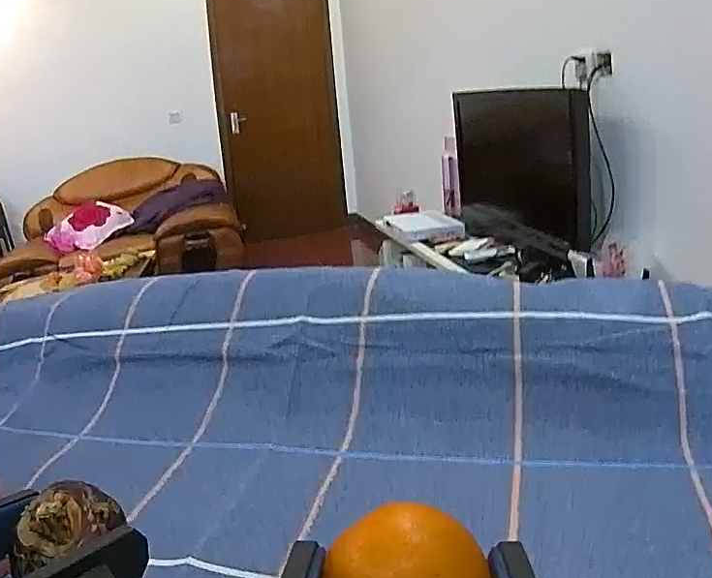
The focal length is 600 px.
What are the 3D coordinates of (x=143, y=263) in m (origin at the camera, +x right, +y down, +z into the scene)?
(-0.868, -0.127, 2.346)

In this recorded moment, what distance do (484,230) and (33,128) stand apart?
11.222 ft

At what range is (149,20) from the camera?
3811mm

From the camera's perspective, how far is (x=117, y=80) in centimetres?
385.0

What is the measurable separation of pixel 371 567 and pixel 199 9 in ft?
14.726

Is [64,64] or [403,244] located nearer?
[403,244]

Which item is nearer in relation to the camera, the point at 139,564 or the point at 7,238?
the point at 139,564

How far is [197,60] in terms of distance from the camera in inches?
156.55

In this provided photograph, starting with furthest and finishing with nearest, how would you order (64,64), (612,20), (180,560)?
(64,64), (612,20), (180,560)

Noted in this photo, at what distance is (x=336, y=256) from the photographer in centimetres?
379.8

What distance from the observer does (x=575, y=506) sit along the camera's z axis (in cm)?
23.2

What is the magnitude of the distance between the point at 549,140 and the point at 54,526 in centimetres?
160.0

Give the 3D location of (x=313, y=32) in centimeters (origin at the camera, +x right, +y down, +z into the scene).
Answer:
(-33.7, -192.3, 413.8)

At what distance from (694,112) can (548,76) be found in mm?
658

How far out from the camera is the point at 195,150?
13.493 feet

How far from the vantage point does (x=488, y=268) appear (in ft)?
5.479

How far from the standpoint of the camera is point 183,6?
12.634 ft
